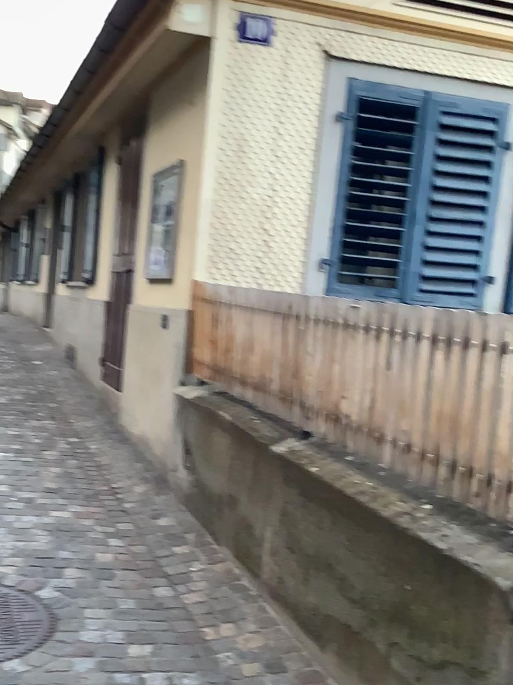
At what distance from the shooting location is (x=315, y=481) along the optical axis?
3.14 meters

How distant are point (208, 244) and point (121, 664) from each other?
2.70 meters

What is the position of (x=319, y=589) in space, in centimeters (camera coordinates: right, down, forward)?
(23, 90, 305)

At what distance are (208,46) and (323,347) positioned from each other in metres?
2.43

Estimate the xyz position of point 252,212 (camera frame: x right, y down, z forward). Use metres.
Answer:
(-0.03, -0.76, 5.02)

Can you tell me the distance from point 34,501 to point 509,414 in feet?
9.61

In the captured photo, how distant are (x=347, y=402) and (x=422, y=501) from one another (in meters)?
0.63

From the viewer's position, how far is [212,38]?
5.02 meters

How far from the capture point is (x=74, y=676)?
2.66m

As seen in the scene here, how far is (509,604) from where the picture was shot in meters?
2.06

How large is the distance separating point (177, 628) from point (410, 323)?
1.44 m

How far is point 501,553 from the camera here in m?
2.21

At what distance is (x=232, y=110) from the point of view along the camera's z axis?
16.5 feet

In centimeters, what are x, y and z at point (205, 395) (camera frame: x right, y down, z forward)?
(-28, 29, 458)

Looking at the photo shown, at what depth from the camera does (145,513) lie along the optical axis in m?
4.47

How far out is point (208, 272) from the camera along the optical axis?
491 centimetres

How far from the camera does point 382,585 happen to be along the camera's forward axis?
2642 mm

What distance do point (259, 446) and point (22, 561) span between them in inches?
45.6
